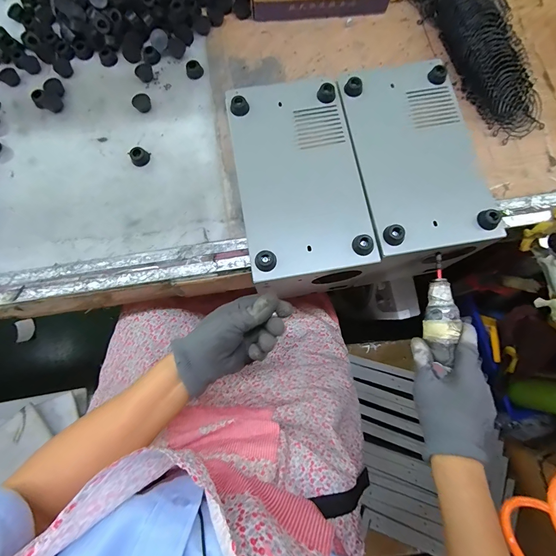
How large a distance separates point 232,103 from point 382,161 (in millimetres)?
211

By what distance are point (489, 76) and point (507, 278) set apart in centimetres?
31.7

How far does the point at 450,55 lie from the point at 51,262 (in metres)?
0.612

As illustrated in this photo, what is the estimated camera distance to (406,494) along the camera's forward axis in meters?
0.571

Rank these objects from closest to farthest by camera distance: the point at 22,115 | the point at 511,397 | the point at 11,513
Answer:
the point at 11,513
the point at 22,115
the point at 511,397

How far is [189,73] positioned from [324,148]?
22.5 centimetres

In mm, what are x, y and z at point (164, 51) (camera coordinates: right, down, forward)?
(-163, -324, 446)

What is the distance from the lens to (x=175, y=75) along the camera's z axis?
0.451 meters

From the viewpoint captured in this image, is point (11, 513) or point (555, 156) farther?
point (555, 156)

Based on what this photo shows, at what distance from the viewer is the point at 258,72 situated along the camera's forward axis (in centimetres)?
45.1

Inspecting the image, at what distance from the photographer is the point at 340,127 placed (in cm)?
41.1

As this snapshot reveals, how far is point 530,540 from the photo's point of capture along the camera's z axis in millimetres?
614

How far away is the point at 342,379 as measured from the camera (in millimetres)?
475

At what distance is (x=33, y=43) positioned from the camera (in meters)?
0.436

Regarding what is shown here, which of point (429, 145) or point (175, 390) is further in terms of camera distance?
point (429, 145)

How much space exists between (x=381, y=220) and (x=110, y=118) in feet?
1.301

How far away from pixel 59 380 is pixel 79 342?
0.463 feet

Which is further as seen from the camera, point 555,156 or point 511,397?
point 511,397

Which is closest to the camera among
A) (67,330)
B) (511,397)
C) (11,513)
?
(11,513)

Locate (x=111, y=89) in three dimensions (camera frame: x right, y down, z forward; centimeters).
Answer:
(-23.8, -26.9, 44.5)

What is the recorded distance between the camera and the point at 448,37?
444 millimetres

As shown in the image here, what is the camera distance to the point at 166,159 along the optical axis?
42.3cm

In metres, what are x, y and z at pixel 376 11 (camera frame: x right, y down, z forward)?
(0.148, -0.401, 0.468)
